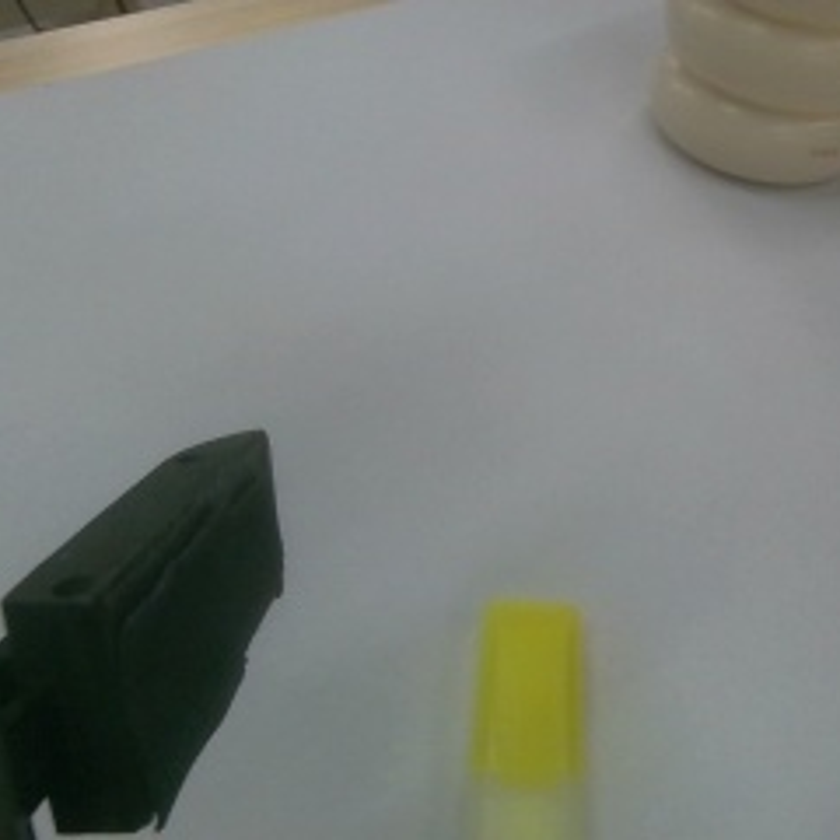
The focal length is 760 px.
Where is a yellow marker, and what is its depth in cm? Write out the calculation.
Pixel: (526, 705)
Endpoints: (474, 719), (582, 719)
Span in pixels = 582 - 474 = 108 px
Physical span: about 2.4 cm
Distance = focal length * physical span / span in pixels = 760 * 2.4 / 108 = 16.9 cm
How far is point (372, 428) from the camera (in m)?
0.227
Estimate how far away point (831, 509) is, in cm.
21.8
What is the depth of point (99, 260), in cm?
26.6
